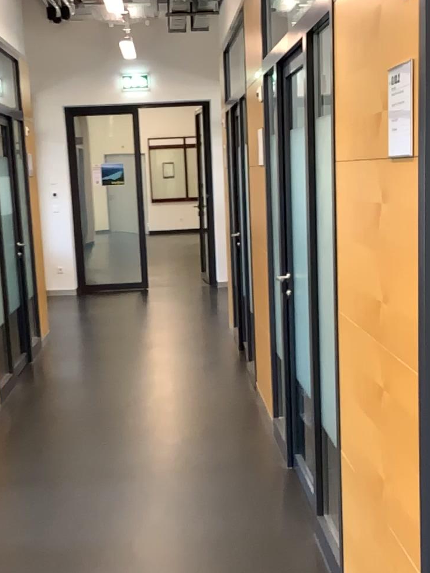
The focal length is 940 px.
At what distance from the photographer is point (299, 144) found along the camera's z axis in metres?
4.42

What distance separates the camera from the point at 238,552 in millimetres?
3779

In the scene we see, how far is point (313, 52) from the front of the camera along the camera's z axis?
417 centimetres

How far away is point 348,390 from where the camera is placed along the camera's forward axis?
3084 millimetres

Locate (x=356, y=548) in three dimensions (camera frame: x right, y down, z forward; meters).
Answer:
(0.47, 0.87, 3.06)

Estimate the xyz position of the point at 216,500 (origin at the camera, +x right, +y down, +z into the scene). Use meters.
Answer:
(0.01, 1.01, 4.40)

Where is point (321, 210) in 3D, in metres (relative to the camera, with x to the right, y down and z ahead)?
(0.43, -0.31, 3.82)

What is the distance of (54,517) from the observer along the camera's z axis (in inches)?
168

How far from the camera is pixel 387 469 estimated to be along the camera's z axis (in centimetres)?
256

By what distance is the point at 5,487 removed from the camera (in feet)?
15.4

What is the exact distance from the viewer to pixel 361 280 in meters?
2.85

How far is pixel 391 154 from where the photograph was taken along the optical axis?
7.67ft
